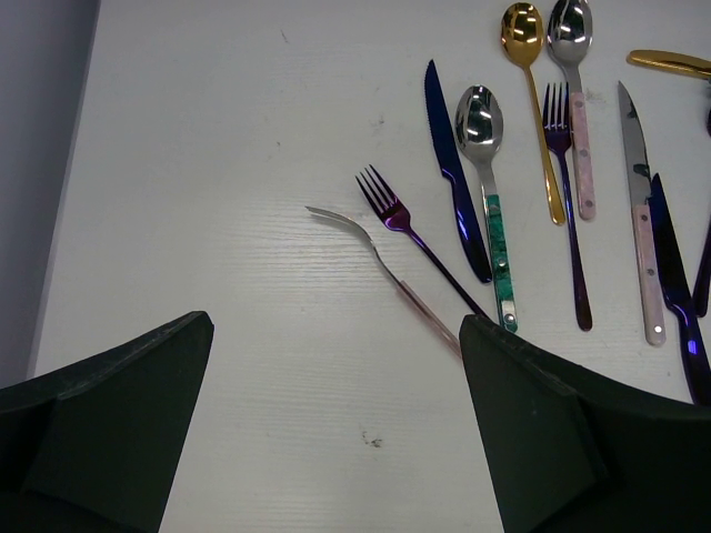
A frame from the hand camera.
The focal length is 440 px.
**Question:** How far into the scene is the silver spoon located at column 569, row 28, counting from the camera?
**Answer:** About 38.0 cm

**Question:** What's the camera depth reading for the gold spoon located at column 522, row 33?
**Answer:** About 38.3 cm

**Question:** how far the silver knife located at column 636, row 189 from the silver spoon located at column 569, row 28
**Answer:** About 15.5 cm

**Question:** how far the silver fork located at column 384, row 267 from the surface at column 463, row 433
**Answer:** About 14.4 cm

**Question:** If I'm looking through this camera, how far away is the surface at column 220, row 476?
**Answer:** About 33.2 cm

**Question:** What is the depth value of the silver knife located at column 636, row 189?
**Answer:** About 36.4 cm

